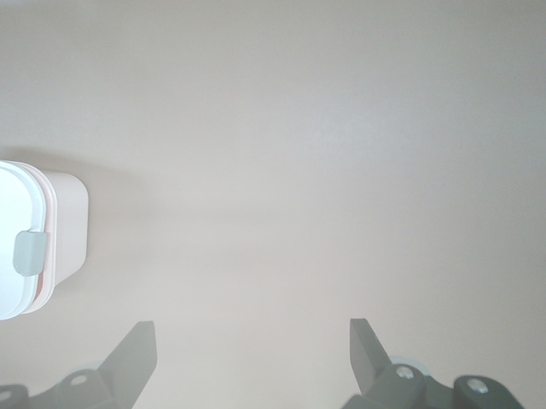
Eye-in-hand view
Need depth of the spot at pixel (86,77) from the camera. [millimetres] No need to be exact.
601 millimeters
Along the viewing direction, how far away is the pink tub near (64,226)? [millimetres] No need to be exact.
528 millimeters
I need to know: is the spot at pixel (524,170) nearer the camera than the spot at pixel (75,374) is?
no
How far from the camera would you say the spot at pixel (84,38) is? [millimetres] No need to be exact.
592 millimeters
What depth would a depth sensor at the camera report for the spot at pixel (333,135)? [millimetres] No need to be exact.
602 millimeters
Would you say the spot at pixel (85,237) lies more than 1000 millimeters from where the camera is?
no
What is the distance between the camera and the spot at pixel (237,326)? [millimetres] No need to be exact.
656 millimeters
